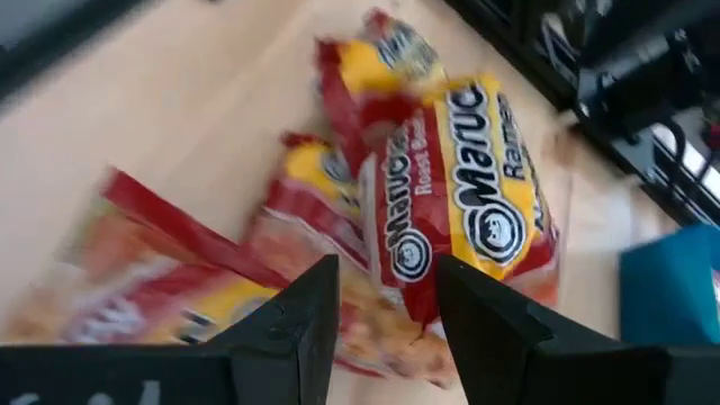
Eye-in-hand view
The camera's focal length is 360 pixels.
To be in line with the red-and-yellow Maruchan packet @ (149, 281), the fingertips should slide 0.074 m left.
